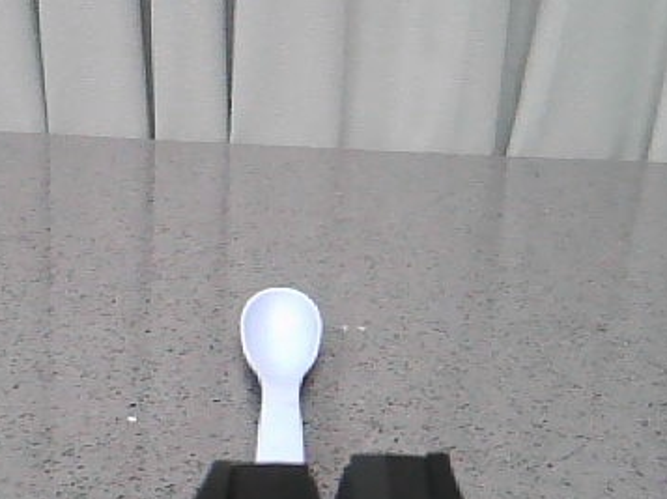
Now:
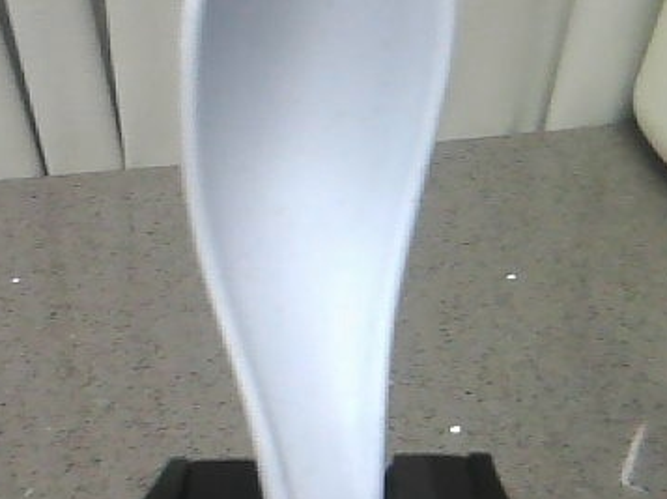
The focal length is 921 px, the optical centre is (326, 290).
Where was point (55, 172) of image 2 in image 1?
[160, 137]
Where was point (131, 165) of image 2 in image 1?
[235, 140]
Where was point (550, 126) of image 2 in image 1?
[654, 156]
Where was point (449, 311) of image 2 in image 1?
[558, 243]
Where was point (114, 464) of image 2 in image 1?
[197, 292]
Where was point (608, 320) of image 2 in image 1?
out of view
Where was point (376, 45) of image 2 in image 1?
out of view
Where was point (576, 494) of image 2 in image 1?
out of view
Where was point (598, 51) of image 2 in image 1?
out of view
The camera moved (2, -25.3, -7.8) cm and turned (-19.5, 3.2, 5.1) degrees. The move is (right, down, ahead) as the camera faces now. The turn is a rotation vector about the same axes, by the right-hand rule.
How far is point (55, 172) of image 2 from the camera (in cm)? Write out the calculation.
Match in image 1: (160, 137)
Lens distortion: small
Corrected for the turn = (160, 137) rotated by (19.5, -3.2, -5.1) degrees = (51, -202)
Parallax in y = -202 - 172 = -374 px
Pixels from centre = -202 - 290 = -492 px
Depth = (focal length * move down - pixels from centre * move ahead) / parallax = (921 * (-25.3) - (-492) * (-7.8)) / (-374) = (-23301.3 - 3837.6) / (-374) = -27138.9 / (-374) = 72.6 cm
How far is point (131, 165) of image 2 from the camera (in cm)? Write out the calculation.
Match in image 1: (235, 140)
Lens distortion: small
Corrected for the turn = (235, 140) rotated by (19.5, -3.2, -5.1) degrees = (138, -205)
Parallax in y = -205 - 165 = -370 px
Pixels from centre = -205 - 290 = -495 px
Depth = (focal length * move down - pixels from centre * move ahead) / parallax = (921 * (-25.3) - (-495) * (-7.8)) / (-370) = (-23301.3 - 3861) / (-370) = -27162.3 / (-370) = 73.4 cm
